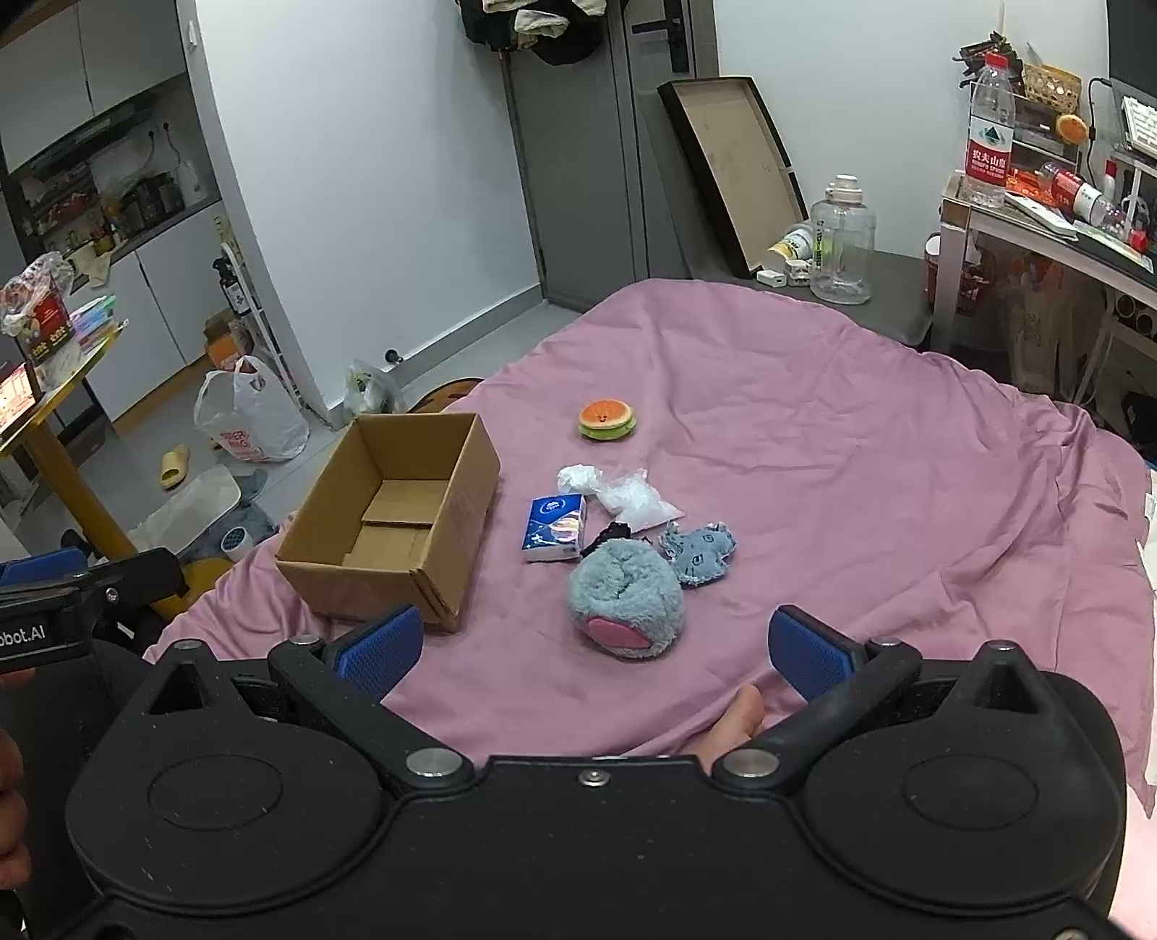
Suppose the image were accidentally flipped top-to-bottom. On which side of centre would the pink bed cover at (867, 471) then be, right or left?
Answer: Right
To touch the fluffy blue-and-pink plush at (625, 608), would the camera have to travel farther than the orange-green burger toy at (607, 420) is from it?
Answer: No
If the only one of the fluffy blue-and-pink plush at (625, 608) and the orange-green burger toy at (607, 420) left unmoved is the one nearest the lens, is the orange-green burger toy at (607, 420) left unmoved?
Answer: No
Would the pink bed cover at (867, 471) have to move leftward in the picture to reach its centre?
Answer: Yes
